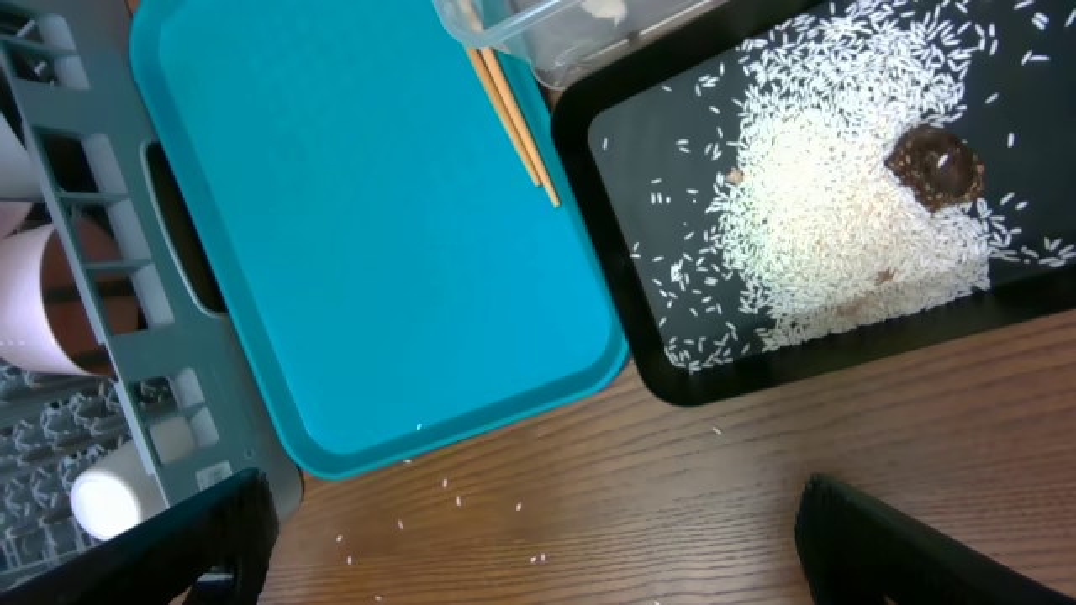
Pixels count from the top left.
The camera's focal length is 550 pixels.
What is the true length of the brown food scrap seen at (935, 165), not its size in pixels?
Around 4.3 centimeters.
ok so the brown food scrap seen at (935, 165) and the teal tray seen at (409, 274), which one is further away from the camera in this shot
The teal tray.
